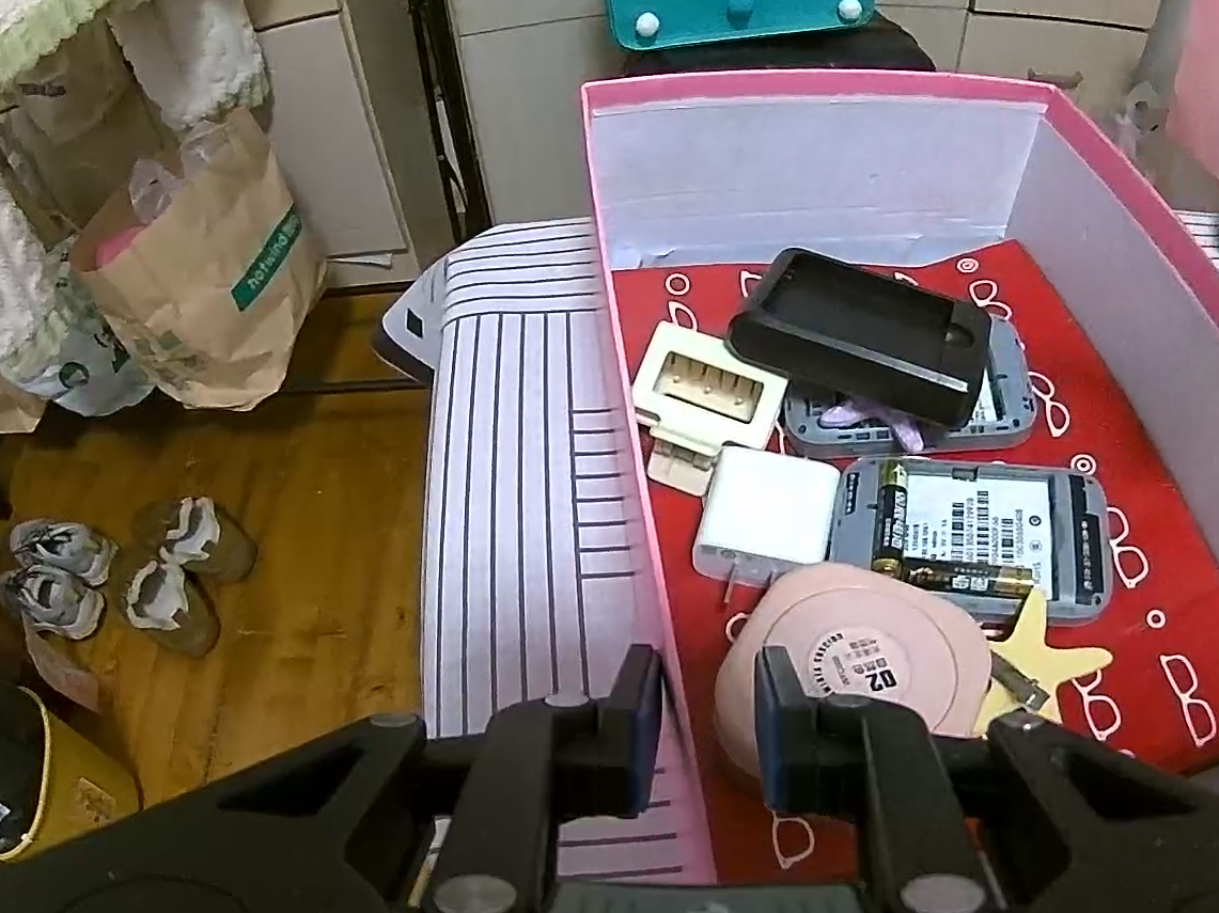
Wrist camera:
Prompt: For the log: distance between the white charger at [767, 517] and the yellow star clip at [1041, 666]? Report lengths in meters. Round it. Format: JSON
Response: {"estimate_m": 0.10}

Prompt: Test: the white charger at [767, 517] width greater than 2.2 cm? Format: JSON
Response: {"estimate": true}

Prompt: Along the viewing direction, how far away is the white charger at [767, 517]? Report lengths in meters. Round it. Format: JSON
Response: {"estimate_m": 0.26}

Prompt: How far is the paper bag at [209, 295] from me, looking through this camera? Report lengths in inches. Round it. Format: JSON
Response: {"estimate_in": 33}

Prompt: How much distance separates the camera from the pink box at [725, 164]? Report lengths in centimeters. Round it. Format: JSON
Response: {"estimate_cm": 31}

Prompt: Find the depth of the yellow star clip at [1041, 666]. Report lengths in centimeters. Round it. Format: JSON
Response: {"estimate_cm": 23}

